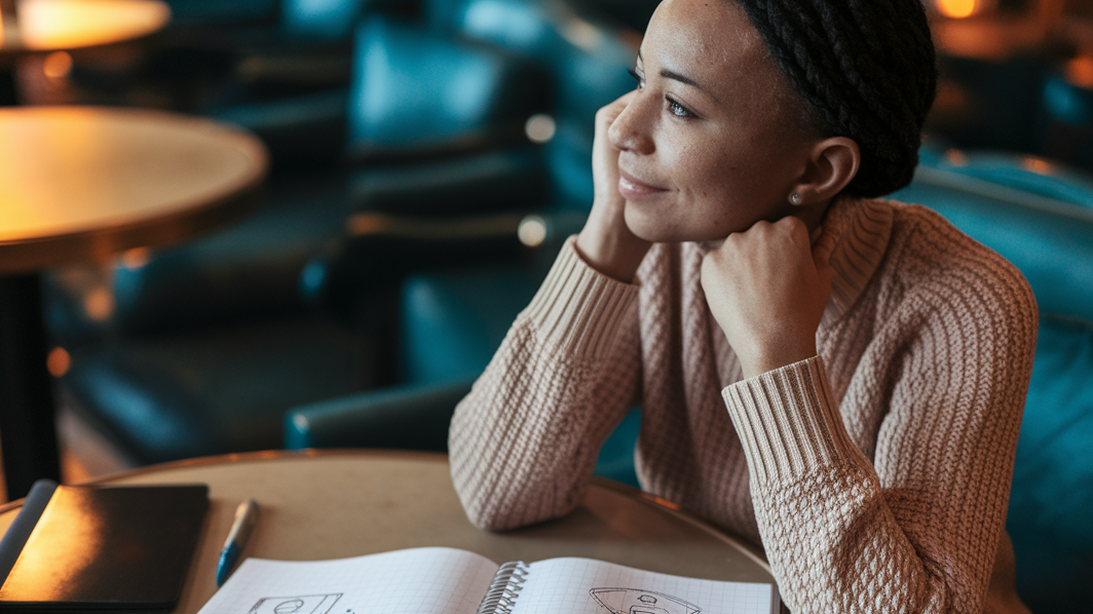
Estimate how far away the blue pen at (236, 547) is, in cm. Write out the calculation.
Opposite edges: (253, 498), (221, 585)
Real size across the line of sight: about 7.9 cm
Size in pixels = sqrt((253 - 221)^2 + (585 - 498)^2) = 93 px
Focal length: about 1060 px
Distance from the camera = focal length * real size / size in pixels = 1060 * 7.9 / 93 = 90.0 cm
